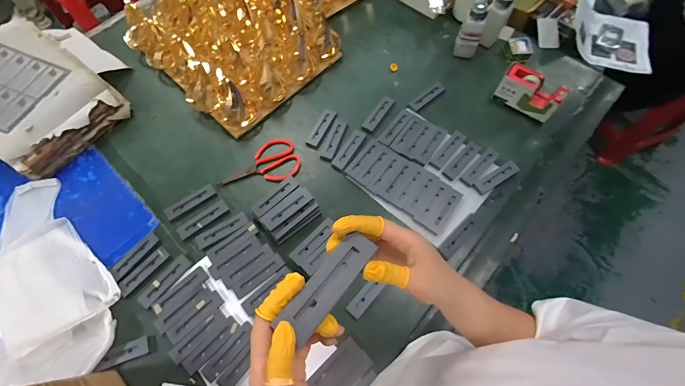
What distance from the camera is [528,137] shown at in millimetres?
749

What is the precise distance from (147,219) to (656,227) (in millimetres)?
1938

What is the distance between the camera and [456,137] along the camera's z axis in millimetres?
742

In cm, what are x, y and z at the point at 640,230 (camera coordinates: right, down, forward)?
(130.9, 16.4, 142.1)

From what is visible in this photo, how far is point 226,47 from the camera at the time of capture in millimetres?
772

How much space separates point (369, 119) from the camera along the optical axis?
77.5cm

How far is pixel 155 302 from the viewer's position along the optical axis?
2.007 ft

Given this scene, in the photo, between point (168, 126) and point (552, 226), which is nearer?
point (168, 126)

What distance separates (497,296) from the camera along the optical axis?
1.322 meters

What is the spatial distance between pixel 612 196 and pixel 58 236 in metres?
1.958

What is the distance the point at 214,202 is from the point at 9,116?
47.9 cm

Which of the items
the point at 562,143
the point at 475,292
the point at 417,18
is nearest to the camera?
the point at 475,292

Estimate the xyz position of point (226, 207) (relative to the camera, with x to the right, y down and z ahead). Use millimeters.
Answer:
(-247, 31, 691)

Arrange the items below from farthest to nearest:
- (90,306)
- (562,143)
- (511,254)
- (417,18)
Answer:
(511,254) > (417,18) > (562,143) > (90,306)

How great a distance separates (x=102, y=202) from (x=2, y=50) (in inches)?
19.09

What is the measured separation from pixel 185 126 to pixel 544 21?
943 millimetres

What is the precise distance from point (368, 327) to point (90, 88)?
0.782m

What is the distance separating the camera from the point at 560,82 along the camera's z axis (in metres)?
0.807

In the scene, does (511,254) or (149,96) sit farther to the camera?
(511,254)

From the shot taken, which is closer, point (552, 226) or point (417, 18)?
point (417, 18)

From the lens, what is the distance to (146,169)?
0.727m

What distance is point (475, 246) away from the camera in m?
0.663

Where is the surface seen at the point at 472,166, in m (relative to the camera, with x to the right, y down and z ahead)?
(0.286, -0.057, 0.714)
